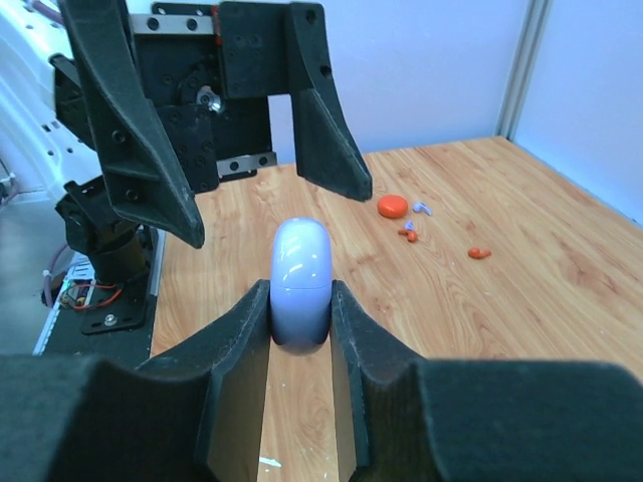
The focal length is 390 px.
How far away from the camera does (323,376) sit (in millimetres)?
405

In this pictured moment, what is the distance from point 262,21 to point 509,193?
586 millimetres

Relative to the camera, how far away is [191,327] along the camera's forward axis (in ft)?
1.512

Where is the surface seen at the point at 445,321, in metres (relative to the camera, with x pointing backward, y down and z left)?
(-0.457, 0.098, -0.149)

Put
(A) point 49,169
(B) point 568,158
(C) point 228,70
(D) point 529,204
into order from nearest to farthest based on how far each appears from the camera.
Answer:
(C) point 228,70 → (A) point 49,169 → (D) point 529,204 → (B) point 568,158

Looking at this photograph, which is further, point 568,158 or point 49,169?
point 568,158

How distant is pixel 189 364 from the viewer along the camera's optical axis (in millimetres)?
73

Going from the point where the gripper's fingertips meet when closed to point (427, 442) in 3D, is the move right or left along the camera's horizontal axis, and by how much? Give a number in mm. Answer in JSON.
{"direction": "right", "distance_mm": 16}

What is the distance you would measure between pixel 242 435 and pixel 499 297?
46.8 centimetres

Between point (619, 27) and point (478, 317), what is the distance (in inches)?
20.40

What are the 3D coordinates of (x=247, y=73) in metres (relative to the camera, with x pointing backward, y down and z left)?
(-0.222, -0.094, 0.040)

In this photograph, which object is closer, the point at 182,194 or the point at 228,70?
the point at 182,194

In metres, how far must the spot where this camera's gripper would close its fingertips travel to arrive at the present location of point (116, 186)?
0.117

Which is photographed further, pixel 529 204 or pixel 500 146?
pixel 500 146

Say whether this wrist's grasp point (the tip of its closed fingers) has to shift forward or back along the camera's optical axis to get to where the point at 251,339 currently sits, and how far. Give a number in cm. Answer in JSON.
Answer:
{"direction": "back", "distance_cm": 5.5}

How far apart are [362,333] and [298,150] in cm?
17.0

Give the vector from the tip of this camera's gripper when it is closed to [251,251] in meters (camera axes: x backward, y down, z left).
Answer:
(-0.421, -0.001, 0.091)

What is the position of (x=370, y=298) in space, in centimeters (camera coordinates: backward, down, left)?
(-49.0, 7.5, -6.5)

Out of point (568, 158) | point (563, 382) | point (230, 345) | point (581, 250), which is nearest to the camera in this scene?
point (563, 382)

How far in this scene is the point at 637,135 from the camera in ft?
1.959

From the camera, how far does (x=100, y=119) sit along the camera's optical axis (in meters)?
0.185

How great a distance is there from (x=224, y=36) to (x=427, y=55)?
65.0 centimetres

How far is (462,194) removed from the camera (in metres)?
0.676

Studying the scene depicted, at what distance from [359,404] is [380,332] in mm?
40

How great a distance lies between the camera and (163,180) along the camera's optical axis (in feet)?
0.540

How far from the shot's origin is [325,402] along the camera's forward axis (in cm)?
38.2

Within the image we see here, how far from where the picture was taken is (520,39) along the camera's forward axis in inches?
30.33
